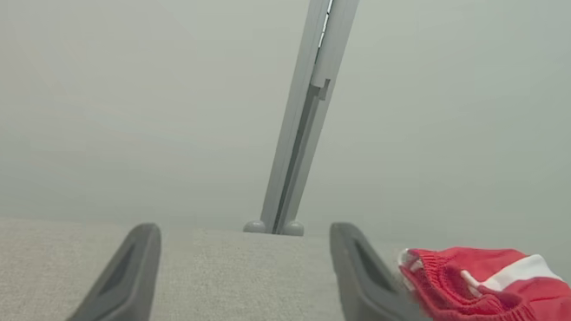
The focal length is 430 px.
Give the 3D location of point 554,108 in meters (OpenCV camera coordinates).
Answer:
(0.486, -0.092, 0.811)

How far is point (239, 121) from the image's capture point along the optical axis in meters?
0.680

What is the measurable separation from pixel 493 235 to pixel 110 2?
81.6cm

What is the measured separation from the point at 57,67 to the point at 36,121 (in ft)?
0.286

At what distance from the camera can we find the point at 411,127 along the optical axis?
2.502 feet

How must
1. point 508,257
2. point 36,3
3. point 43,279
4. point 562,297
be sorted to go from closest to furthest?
point 43,279
point 562,297
point 508,257
point 36,3

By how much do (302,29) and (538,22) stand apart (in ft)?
1.322

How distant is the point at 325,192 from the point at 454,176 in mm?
246

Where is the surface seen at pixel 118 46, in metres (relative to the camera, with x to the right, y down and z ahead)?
(-0.233, -0.159, 0.597)

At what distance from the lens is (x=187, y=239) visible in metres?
0.389

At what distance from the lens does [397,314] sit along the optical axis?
0.075m

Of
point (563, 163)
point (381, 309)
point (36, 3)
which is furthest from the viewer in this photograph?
point (563, 163)

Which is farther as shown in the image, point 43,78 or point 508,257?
point 43,78

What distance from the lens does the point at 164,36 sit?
0.608 m

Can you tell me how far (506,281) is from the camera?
35.6 cm

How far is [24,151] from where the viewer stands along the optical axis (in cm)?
60.7

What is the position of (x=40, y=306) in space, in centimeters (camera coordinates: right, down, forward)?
(-16.1, 9.6, 25.9)

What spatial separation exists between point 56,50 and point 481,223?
812 mm

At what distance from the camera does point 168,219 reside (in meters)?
0.704

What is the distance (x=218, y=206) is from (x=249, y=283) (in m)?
0.390

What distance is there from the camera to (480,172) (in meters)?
0.825

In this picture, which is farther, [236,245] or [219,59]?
[219,59]

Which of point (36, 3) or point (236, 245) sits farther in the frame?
point (36, 3)
